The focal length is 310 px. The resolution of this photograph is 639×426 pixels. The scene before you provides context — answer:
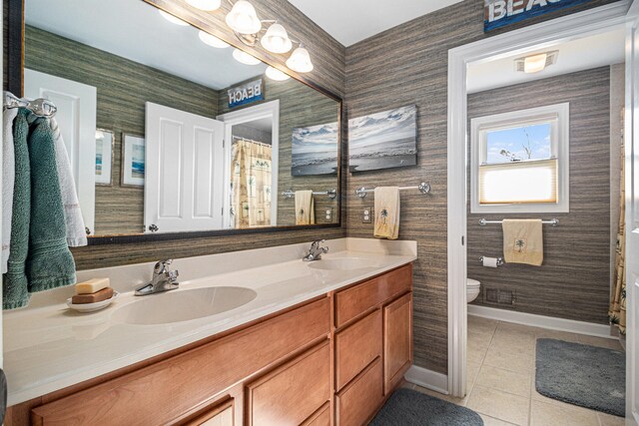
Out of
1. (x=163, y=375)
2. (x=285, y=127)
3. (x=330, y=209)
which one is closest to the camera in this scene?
(x=163, y=375)

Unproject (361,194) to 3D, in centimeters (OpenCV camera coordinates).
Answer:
(31, -14, 226)

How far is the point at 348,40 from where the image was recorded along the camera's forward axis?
90.2 inches

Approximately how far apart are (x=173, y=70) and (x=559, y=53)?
9.38ft

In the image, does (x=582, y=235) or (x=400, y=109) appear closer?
(x=400, y=109)

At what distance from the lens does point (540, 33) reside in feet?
5.39

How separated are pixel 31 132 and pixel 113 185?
45cm

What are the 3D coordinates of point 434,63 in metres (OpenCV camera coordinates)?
(0.73, -0.95, 1.96)

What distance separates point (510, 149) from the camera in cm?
314

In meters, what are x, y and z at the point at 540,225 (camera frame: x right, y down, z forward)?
(2.04, 0.12, 2.86)

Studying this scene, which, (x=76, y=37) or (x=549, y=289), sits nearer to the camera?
(x=76, y=37)

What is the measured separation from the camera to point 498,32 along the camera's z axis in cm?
176

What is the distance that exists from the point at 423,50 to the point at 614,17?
911 millimetres

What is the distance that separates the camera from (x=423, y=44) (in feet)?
6.58

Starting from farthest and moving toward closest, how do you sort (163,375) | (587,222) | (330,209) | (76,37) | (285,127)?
(587,222) > (330,209) > (285,127) > (76,37) > (163,375)

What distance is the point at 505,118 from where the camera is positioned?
3.11 meters

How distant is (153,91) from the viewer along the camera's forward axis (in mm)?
1225

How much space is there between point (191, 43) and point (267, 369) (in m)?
1.35

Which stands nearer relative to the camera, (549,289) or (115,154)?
(115,154)

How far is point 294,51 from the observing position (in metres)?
1.89

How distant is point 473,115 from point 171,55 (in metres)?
3.03

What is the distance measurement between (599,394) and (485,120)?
2459 mm

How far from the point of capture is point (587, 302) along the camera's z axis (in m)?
2.74
